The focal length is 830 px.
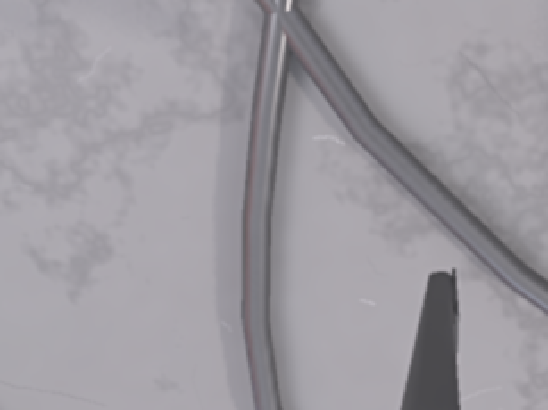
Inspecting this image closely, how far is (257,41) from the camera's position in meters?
0.180

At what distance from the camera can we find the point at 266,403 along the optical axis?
0.692ft

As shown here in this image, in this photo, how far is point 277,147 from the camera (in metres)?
0.185

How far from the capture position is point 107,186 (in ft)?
0.659

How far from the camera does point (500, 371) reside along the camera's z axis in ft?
0.669

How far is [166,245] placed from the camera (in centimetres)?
20.5

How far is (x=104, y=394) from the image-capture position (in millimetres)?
226

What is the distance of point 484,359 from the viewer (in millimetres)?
203
